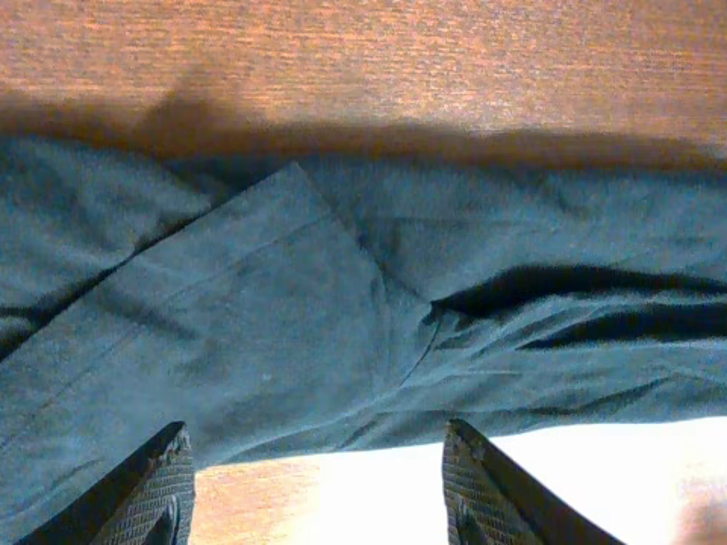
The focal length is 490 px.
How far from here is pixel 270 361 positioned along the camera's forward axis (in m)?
0.198

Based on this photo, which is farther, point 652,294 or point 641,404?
point 641,404

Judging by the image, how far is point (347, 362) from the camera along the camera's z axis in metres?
0.205

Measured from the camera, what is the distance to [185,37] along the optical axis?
0.579 feet

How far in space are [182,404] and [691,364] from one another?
0.300 meters

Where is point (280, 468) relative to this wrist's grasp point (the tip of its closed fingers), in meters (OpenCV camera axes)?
(-0.038, 0.076, 0.177)

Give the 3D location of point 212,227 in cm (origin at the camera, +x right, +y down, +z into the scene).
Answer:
(-5.5, -1.6, 17.4)

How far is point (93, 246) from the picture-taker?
0.170 metres

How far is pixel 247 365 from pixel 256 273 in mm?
41

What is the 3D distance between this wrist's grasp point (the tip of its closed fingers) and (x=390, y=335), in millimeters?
113

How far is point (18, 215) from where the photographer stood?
15.7 centimetres

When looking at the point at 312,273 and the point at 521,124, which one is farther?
the point at 521,124

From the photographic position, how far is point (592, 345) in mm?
275

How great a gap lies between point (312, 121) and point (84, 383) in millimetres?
137

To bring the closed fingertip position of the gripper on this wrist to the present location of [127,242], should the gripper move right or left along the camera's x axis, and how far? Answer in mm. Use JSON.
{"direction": "left", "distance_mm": 78}

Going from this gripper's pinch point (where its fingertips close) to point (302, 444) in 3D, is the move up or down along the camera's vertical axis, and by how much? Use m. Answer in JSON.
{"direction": "down", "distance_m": 0.057}

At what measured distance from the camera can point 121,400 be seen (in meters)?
0.187

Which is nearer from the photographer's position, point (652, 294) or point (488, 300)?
point (488, 300)

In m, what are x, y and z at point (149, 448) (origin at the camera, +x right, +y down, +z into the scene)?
(-0.035, 0.029, 0.077)

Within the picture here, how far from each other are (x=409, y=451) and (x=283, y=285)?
6.26 inches

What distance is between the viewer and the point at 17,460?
0.560ft

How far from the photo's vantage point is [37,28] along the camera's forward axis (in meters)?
0.161

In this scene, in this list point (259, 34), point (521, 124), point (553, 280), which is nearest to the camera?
point (259, 34)

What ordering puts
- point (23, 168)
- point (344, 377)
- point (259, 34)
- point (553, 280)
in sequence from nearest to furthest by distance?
point (23, 168)
point (259, 34)
point (344, 377)
point (553, 280)

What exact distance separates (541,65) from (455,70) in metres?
0.041

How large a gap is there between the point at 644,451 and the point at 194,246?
345mm

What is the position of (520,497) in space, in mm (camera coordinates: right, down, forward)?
(20, 30, 66)
